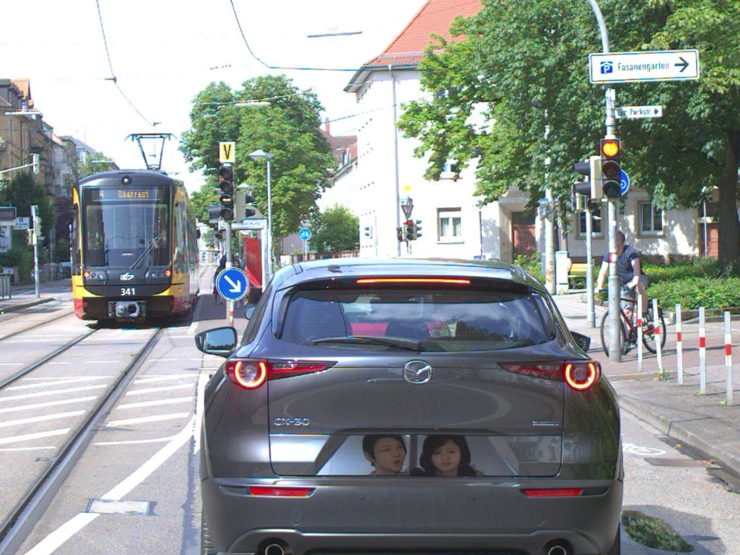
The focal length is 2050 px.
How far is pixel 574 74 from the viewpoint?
48.7 meters

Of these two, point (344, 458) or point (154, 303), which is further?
point (154, 303)

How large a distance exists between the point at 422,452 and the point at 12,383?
17.9 m

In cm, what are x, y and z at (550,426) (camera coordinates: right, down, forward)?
(72, 59, 820)

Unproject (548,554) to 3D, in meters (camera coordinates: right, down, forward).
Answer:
(0.71, 1.09, 8.10)

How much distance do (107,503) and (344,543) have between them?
5033mm

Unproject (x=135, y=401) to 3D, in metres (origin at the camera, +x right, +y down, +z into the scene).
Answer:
(-2.46, 1.29, 21.39)

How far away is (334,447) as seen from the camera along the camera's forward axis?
8101mm

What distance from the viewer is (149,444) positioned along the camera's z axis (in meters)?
16.6

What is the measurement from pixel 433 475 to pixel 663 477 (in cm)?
696

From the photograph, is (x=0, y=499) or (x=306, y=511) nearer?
(x=306, y=511)

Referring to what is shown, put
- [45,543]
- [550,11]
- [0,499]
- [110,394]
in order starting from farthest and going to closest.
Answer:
1. [550,11]
2. [110,394]
3. [0,499]
4. [45,543]

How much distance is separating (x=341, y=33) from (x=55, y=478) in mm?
49310

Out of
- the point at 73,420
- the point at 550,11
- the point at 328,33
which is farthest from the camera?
the point at 328,33

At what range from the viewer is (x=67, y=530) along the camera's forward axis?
11.4 metres

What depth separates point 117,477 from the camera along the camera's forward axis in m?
14.3

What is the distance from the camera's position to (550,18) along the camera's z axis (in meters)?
47.6

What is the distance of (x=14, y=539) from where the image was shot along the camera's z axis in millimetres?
11204

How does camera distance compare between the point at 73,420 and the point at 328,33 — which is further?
the point at 328,33

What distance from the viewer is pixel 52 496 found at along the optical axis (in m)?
13.0

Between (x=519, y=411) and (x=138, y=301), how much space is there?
36.1m

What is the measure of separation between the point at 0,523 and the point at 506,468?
4550mm

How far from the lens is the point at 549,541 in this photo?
8102 millimetres
